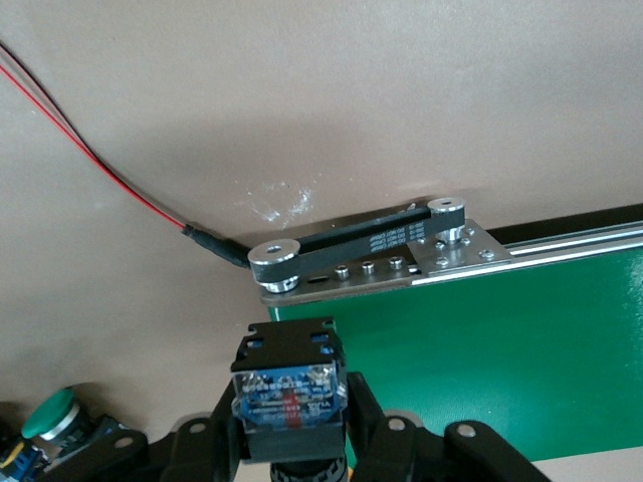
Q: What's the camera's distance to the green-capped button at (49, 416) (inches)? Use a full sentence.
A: Looking through the camera, the green-capped button at (49, 416) is about 11.2 in away.
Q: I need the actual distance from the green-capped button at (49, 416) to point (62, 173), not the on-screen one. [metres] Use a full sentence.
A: The green-capped button at (49, 416) and point (62, 173) sit about 0.181 m from each other.
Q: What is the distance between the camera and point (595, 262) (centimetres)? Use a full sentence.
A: Seen from the camera, point (595, 262) lies at a depth of 20.1 cm.
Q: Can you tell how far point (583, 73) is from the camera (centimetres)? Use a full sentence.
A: The camera sees point (583, 73) at a depth of 22.9 cm.
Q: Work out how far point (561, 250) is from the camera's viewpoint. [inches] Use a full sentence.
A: The range from the camera to point (561, 250) is 8.1 in.
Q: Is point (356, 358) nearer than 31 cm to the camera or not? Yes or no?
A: yes
